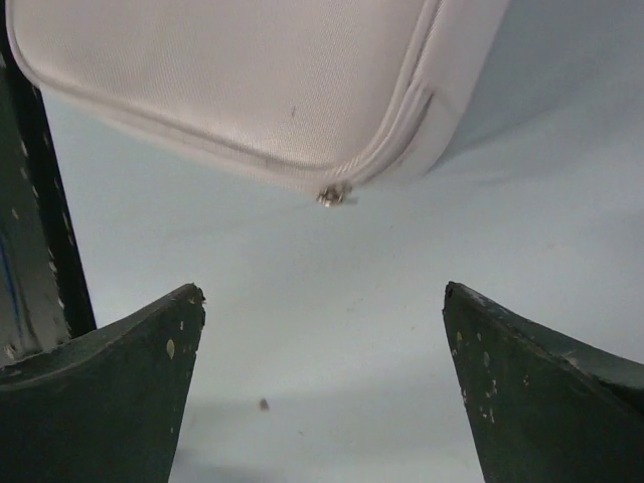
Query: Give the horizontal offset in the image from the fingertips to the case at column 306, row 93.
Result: 0.006 m to the left, roughly.
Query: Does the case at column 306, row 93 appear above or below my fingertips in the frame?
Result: In the frame, the case at column 306, row 93 is above the fingertips.
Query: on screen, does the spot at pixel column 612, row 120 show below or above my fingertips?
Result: In the photo, the spot at pixel column 612, row 120 is above the fingertips.
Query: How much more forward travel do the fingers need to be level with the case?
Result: 0.072 m more.
